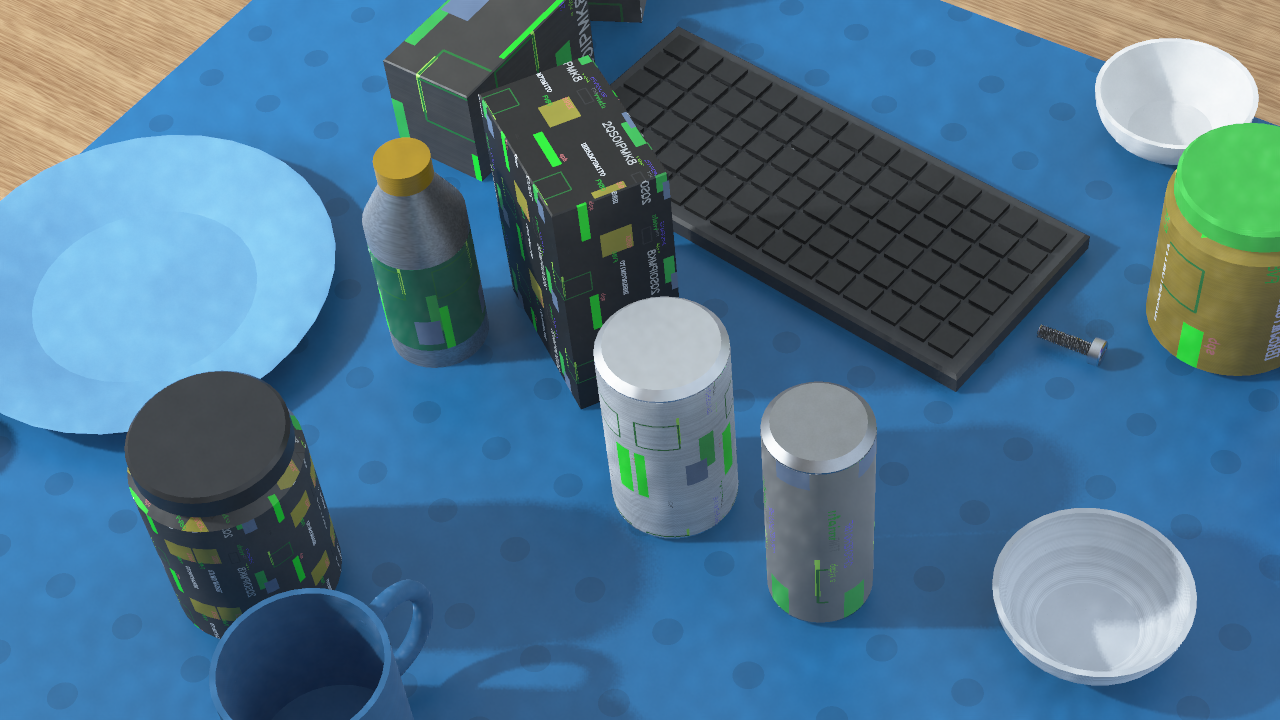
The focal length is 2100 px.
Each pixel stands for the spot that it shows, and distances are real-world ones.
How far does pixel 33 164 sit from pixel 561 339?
1.283 meters

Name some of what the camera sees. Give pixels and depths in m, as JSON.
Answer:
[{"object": "bowl", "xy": [1094, 595], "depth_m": 1.038}, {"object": "jar", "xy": [229, 496], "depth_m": 0.968}]

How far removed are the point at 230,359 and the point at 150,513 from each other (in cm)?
19.6

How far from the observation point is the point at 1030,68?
4.215ft

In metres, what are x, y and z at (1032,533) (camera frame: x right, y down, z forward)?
(0.193, 0.085, 1.031)

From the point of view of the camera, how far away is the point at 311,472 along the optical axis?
101.7 cm

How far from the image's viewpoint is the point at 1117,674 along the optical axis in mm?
973

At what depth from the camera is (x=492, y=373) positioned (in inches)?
45.74

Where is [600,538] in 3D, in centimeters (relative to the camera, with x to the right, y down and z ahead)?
(-2.0, 9.3, 108.6)

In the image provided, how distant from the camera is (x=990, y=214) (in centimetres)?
118.7

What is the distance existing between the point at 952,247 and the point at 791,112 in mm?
143

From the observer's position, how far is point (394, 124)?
129.3cm

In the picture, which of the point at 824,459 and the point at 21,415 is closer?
the point at 824,459

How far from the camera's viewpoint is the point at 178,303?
1.206 m

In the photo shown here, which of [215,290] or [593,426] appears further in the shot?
[215,290]

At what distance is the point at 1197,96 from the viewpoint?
1.248m

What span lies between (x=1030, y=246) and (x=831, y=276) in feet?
0.370
